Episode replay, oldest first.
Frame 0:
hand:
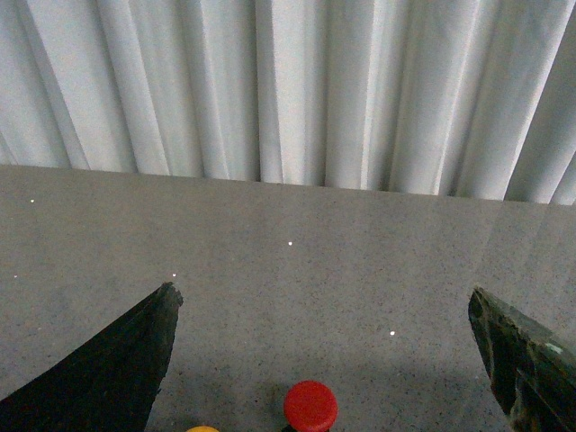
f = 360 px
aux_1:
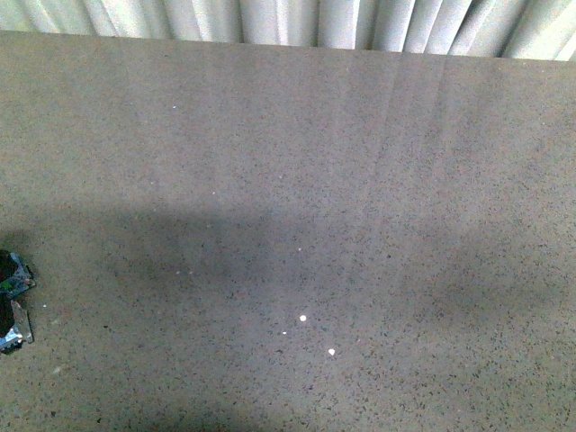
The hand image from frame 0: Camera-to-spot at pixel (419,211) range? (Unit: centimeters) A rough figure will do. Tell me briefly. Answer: Somewhere near 63 centimeters.
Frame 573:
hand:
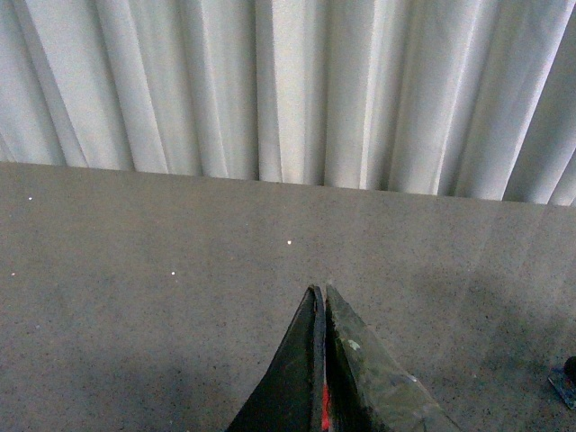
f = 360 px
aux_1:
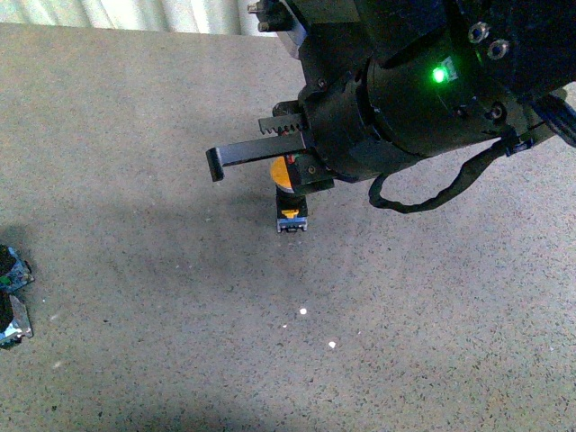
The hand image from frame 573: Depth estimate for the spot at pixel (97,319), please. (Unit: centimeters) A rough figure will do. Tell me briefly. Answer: 41 centimeters or so.
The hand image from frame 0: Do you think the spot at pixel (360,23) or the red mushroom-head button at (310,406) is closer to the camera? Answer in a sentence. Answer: The red mushroom-head button at (310,406) is closest.
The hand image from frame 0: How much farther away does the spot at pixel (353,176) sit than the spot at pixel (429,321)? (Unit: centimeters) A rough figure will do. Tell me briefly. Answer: Something like 28 centimeters.
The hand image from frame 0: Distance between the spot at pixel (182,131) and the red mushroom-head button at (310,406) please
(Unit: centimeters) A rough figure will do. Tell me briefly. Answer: ~60 centimeters
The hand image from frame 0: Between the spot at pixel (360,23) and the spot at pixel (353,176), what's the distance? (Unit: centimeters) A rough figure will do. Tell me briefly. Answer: ~26 centimeters
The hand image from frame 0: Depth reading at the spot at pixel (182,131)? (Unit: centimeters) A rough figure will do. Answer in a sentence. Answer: That's 71 centimeters.
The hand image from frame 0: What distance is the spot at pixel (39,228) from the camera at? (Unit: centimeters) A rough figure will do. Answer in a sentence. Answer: It's 59 centimeters away.
